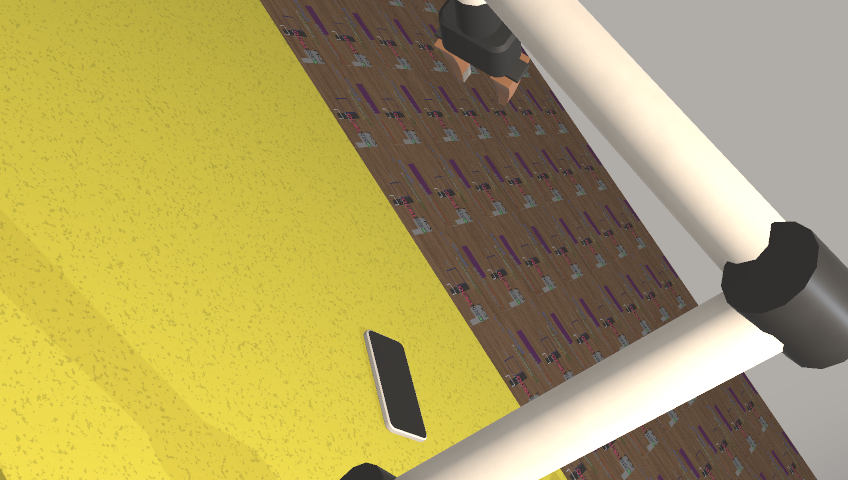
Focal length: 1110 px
Find which of the phone at (394, 386) and the point at (789, 234) lies farther from the camera. phone at (394, 386)
Is the point at (609, 188) more remote from the camera than the point at (579, 417)? Yes
Which is at a greater distance from the camera, the point at (543, 444) or the point at (511, 81)? point at (511, 81)
Is the point at (574, 139) out past 3m from the camera? Yes
is the camera less than 0.65m away from the point at (332, 246) No
